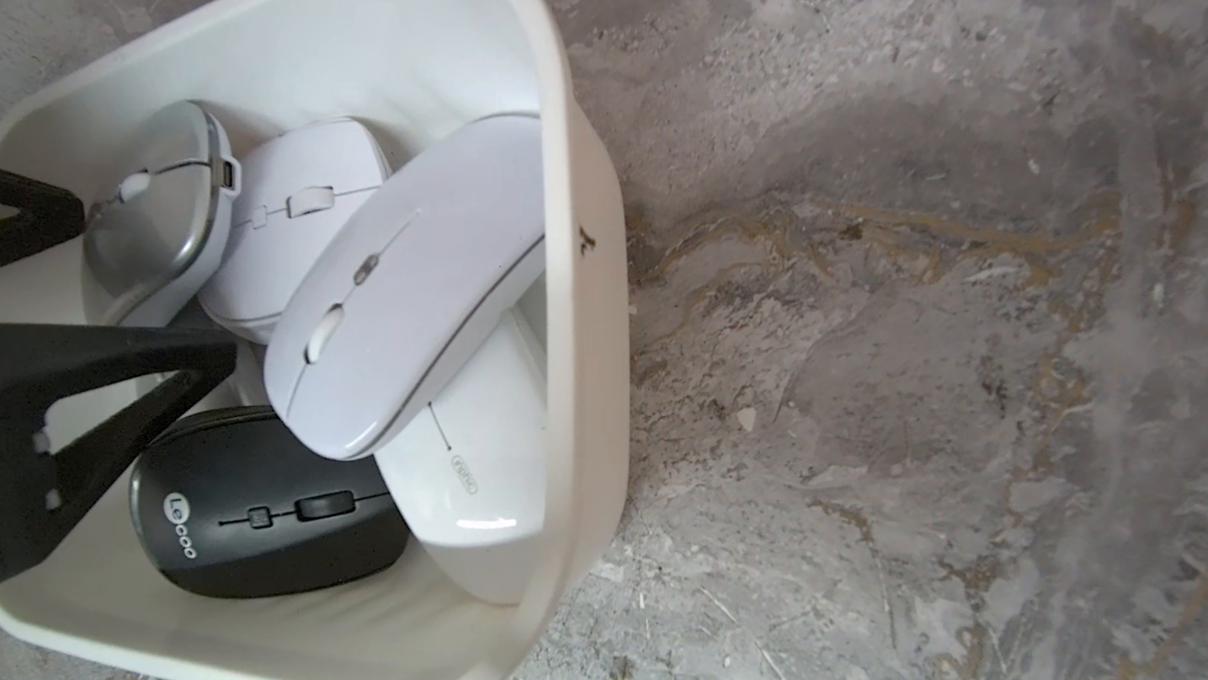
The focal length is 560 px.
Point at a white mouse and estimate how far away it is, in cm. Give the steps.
Location: (311, 176)
Edge pixels: (209, 314), (350, 120)
Span in pixels = √((350 - 209)² + (314 - 120)²) = 240 px
Physical span ≈ 7.9 cm
Depth = focal length · physical span / span in pixels = 560 · 7.9 / 240 = 18.4 cm
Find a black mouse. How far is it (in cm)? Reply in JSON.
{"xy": [254, 516], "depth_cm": 17.8}
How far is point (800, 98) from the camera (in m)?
0.16
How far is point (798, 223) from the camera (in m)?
0.16
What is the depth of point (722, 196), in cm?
16.4
